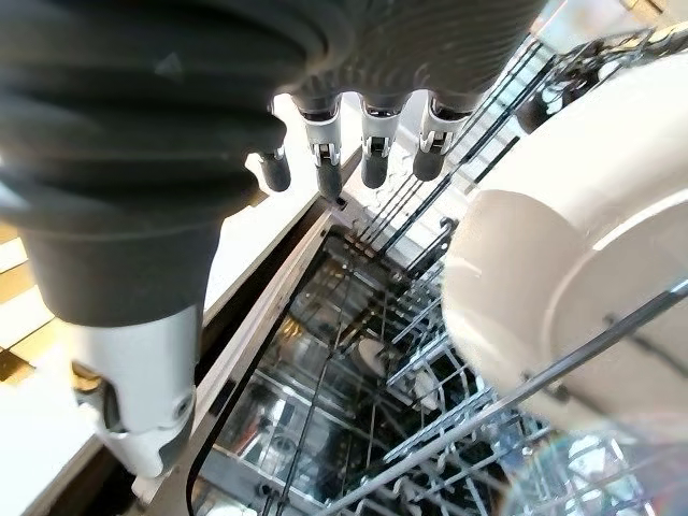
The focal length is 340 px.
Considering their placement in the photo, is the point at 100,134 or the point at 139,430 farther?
the point at 139,430

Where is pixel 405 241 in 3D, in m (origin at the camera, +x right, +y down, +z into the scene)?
(0.141, -0.064, 0.621)

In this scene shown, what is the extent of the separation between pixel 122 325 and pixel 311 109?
4.50 inches

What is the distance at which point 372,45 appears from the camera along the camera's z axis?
74 millimetres

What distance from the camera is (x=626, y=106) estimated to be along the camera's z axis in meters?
0.103

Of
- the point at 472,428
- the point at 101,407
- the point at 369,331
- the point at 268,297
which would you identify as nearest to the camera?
the point at 101,407

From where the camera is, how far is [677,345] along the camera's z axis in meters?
0.117

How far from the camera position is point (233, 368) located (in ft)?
0.848

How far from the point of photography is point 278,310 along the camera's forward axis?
1.227 ft

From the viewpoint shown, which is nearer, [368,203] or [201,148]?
[201,148]

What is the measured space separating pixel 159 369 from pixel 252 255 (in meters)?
0.258

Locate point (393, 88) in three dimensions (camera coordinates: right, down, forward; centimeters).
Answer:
(1.7, -5.1, 9.1)

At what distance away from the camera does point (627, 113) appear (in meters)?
0.103

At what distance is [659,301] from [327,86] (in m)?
0.115

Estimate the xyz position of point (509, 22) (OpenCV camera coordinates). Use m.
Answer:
(0.039, -0.055, 0.073)

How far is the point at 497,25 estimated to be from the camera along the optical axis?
2.86 inches

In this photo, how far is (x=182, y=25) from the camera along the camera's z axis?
0.044m

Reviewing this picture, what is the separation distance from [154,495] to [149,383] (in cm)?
14.4

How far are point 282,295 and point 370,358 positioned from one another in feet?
0.484

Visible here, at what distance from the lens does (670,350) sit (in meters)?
0.119

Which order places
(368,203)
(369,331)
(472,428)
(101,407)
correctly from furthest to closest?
(368,203), (369,331), (472,428), (101,407)

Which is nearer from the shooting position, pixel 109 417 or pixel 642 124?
pixel 109 417
